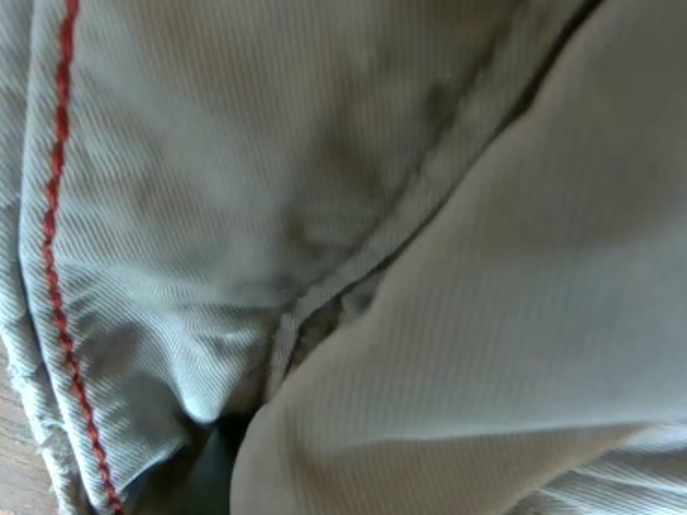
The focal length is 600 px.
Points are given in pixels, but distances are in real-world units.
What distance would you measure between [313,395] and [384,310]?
0.02 meters

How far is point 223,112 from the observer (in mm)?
67

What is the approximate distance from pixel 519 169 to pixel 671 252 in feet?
0.07

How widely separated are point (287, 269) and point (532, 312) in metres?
0.03

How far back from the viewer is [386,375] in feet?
0.27

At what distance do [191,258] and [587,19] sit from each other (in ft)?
0.18

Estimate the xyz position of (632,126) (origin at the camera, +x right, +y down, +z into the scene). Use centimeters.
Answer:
(3.3, -1.5, 7.2)

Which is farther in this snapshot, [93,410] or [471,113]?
[93,410]

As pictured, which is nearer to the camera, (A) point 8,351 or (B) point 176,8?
(B) point 176,8

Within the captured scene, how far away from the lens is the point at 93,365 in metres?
0.10

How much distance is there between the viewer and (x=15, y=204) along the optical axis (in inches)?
2.93

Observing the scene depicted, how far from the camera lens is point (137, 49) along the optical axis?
0.204 feet

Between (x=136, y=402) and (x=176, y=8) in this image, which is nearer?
(x=176, y=8)

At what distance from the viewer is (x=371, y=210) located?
8.0 cm

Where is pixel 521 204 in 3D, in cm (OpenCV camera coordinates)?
(2.1, -0.7, 7.6)

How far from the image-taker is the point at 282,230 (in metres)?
0.08

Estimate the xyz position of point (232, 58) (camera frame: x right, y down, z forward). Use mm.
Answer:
(-12, -22, 64)

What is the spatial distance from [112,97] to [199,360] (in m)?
0.04

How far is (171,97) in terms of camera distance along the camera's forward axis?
0.07 metres

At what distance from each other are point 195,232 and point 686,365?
0.217 ft

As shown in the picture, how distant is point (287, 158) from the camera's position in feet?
0.24
